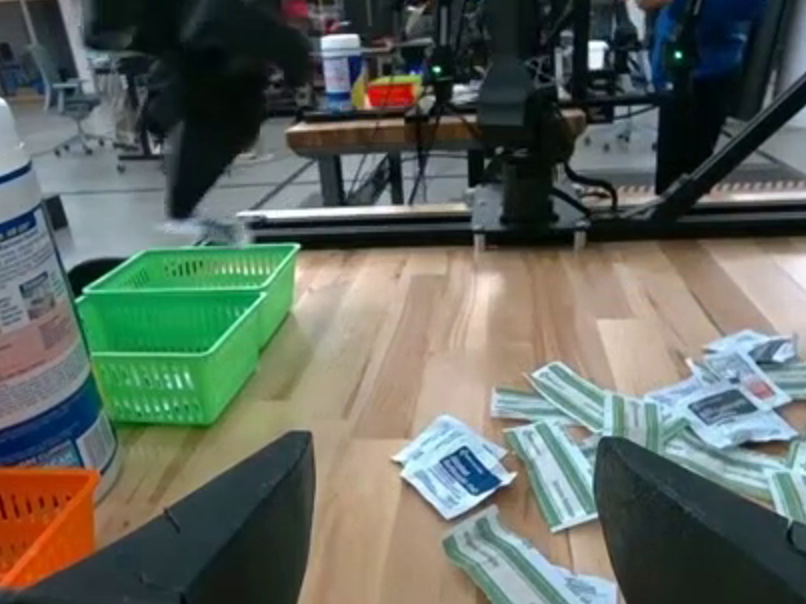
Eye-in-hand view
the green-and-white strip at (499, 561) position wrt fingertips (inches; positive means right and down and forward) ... 1, 5, 6
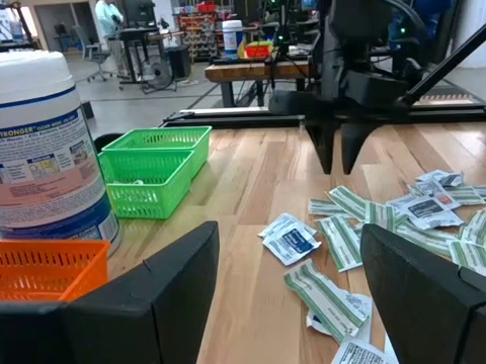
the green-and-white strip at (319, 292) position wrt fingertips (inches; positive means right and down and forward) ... 1, 5, 6
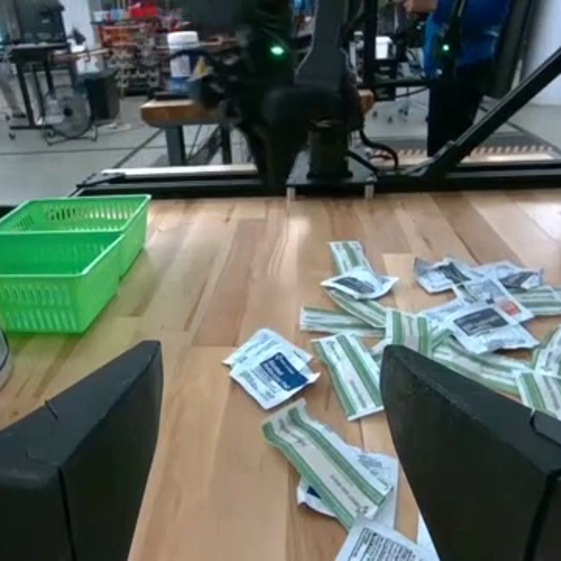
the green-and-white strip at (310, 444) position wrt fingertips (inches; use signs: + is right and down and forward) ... 1, 5, 6
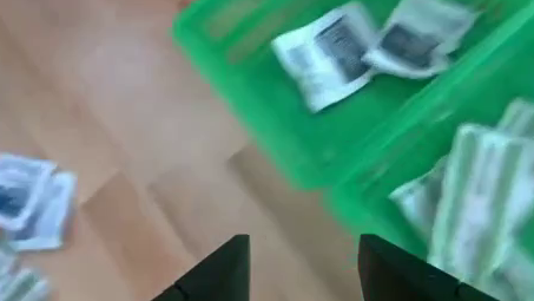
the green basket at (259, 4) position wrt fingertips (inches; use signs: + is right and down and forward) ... -1, -3, 5
